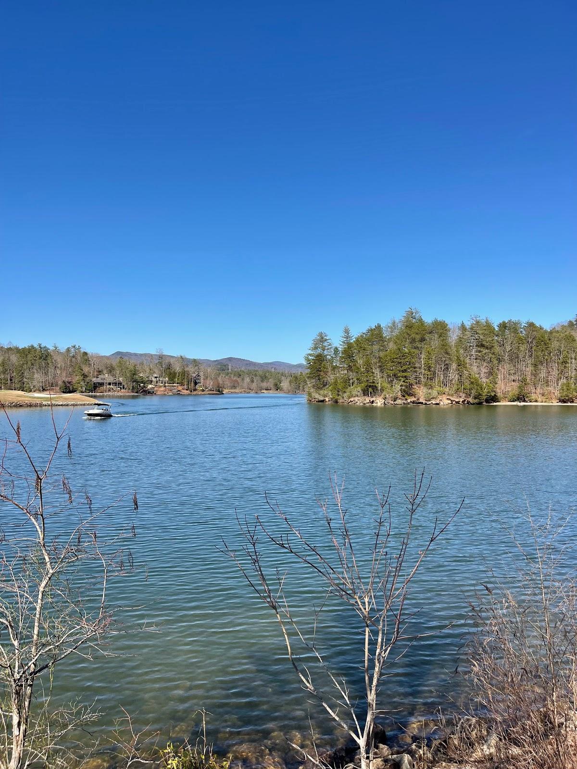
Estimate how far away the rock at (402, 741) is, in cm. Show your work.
Opposite edges: (390, 748), (413, 736)
Actual size ≈ 33.3 cm
Size in pixels = √((413 − 390)² + (748 − 736)²) = 26 px
Focal length ≈ 500 px
Depth = focal length × actual size / size in pixels = 500 × 33.3 / 26 = 640.4 cm
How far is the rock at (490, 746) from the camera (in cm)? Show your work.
Opposite edges: (491, 732), (487, 757)
Actual size ≈ 27.6 cm
Size in pixels = √((491 − 487)² + (757 − 732)²) = 25 px
Depth = focal length × actual size / size in pixels = 500 × 27.6 / 25 = 552.0 cm
